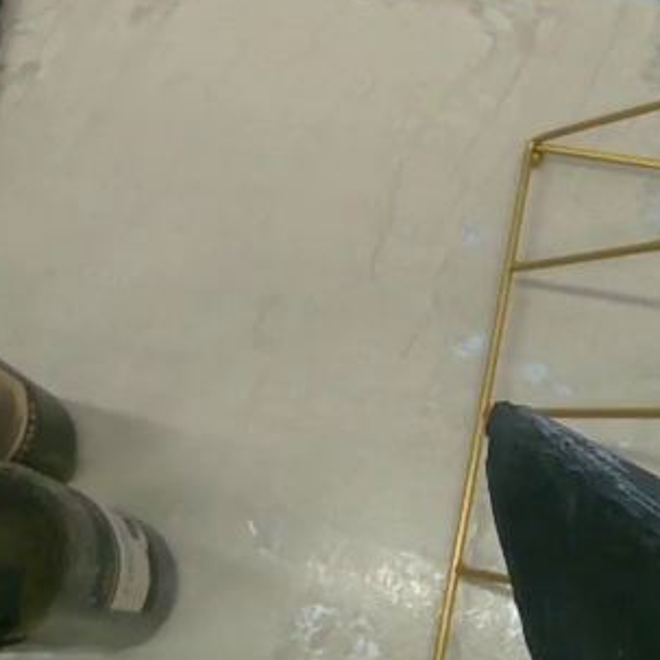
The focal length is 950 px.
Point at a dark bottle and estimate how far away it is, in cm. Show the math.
Location: (49, 571)
Endpoints: (34, 648), (72, 489)
Apparent size = sqrt((72 - 34)^2 + (648 - 489)^2) = 163 px
True size ≈ 6.3 cm
Distance from the camera = focal length * true size / apparent size = 950 * 6.3 / 163 = 36.7 cm
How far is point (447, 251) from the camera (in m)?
0.566
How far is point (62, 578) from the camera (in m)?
0.367
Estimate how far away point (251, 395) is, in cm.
56.1
